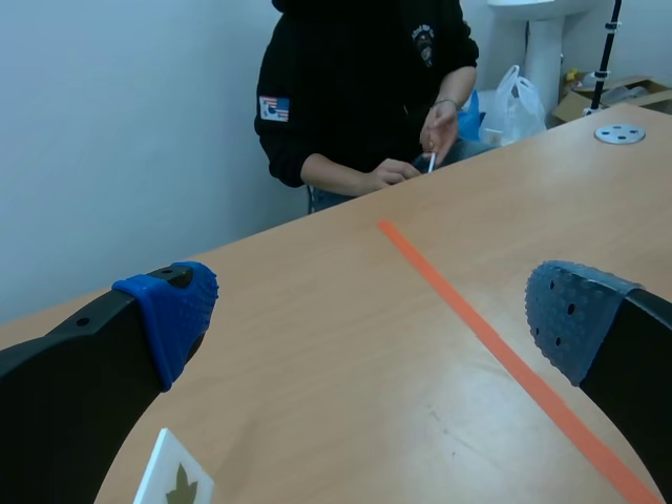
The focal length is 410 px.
Give the depth of point (247, 301) relative to the camera. Measure in centimeters. Roughly is fine.
Answer:
54 centimeters.
Give the depth of point (584, 45) relative to the camera. Measure in centimeters. Roughly is fine.
Answer:
219 centimeters.
Give the depth of point (225, 44) relative to the camera. Measure in centimeters. Roughly is fine.
Answer:
90 centimeters.
Give the depth of point (74, 416) relative to the camera. Measure in centimeters. Roughly is fine.
Answer:
7 centimeters.
Give the depth of point (235, 147) relative to the camera. Measure in centimeters. Roughly is fine.
Answer:
101 centimeters.
Give the depth of point (410, 448) relative to the camera. Measure in centimeters. Roughly is fine.
Answer:
36 centimeters.
Estimate the camera's range to point (554, 212). Measure in centimeters. Roughly is fine.
Answer:
58 centimeters.
In three-dimensional space, how far apart are point (554, 212) and point (410, 448) (centimeters)? Roughly is fine.
Answer:
40 centimeters.
